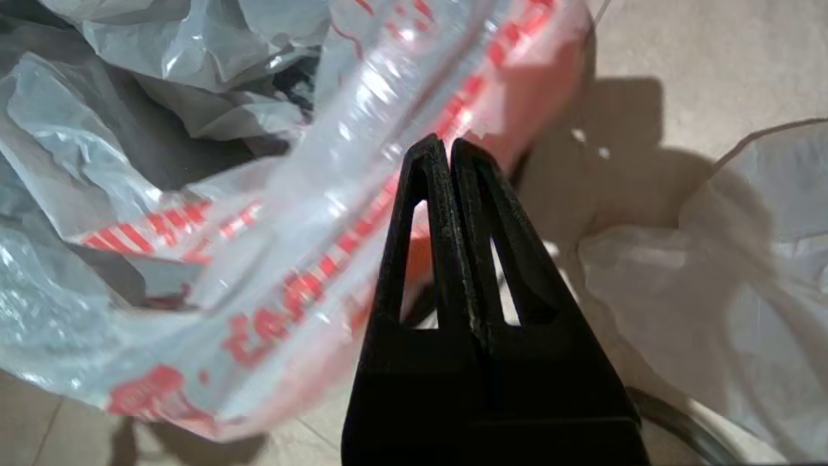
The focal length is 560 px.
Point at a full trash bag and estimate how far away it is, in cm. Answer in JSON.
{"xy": [818, 254], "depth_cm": 28.3}
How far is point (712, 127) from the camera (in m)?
0.392
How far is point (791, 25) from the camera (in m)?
0.377
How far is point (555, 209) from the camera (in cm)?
42.4
